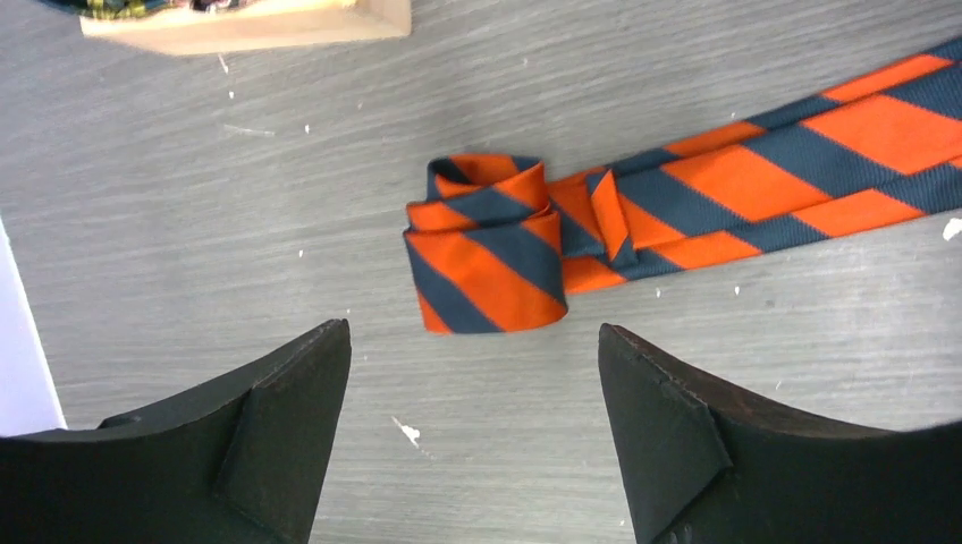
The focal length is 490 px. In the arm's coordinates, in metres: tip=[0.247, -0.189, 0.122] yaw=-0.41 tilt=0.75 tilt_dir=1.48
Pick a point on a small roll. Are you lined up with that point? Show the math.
Small roll: pixel (488, 266)
Where the gripper would land if lowered straight down: (516, 293)
Offset right in the image ≈ -0.012 m
Offset up in the image ≈ 0.011 m
Image right, in the arm's axes = (cos(yaw), sin(yaw)) = (cos(-0.41), sin(-0.41)) = (0.917, -0.399)
Image up, in the arm's axes = (-sin(yaw), cos(yaw)) = (0.399, 0.917)
Move = offset right · image right + offset up · image up = -0.012 · (0.917, -0.399) + 0.011 · (0.399, 0.917) = (-0.007, 0.015) m
Goal = tip + move = (0.247, -0.189) + (-0.007, 0.015) = (0.240, -0.174) m
Length of the move = √((-0.007)² + 0.015²) = 0.017 m
Lined up (within 0.02 m)? 0.017 < 0.02, so yes
